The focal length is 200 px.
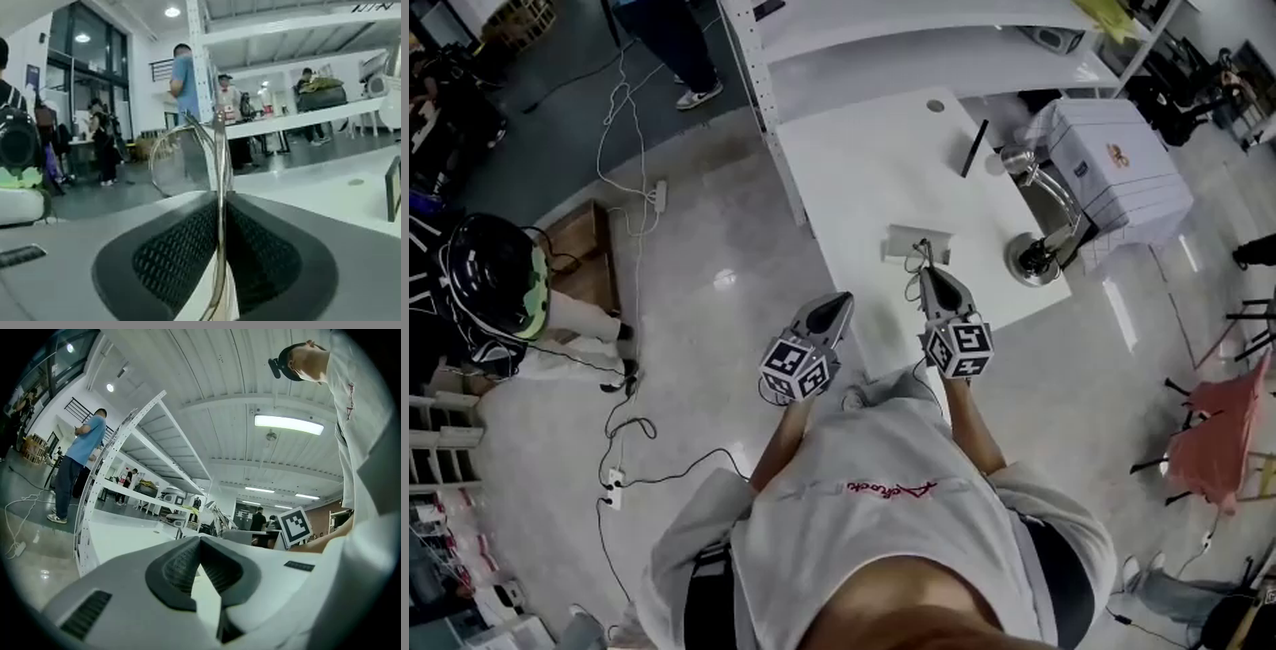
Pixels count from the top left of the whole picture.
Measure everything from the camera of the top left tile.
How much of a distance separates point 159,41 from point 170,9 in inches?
44.45

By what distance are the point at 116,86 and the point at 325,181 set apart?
5909 millimetres

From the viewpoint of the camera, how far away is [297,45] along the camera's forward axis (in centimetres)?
92.6

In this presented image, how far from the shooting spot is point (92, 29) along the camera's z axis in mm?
4258

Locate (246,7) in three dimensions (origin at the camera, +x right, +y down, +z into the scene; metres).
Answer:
(0.309, -1.044, 1.067)

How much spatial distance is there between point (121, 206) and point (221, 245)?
2.437 metres

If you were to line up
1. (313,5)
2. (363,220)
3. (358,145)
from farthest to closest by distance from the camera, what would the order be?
(358,145)
(313,5)
(363,220)

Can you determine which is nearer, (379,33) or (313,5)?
(379,33)

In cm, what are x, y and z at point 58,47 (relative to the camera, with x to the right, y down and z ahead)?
(-320.4, -214.6, 341.8)

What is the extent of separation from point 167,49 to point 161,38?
469 mm

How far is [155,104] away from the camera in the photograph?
5635mm

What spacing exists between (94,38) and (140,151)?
330.7 centimetres

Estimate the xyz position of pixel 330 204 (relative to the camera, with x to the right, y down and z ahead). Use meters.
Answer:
(0.368, 0.151, 0.533)

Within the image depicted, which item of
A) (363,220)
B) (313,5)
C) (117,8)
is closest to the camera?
(363,220)

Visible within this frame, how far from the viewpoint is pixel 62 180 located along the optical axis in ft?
10.928

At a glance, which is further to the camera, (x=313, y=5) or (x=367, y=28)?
(x=313, y=5)

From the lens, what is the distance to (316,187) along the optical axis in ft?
2.217

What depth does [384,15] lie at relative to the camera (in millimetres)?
523

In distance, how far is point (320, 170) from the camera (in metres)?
1.127

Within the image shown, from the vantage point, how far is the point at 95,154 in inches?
133.47

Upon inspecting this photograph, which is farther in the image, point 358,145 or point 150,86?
point 150,86

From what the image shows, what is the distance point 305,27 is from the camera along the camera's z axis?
62.9cm

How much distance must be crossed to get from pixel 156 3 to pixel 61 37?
2.619 meters
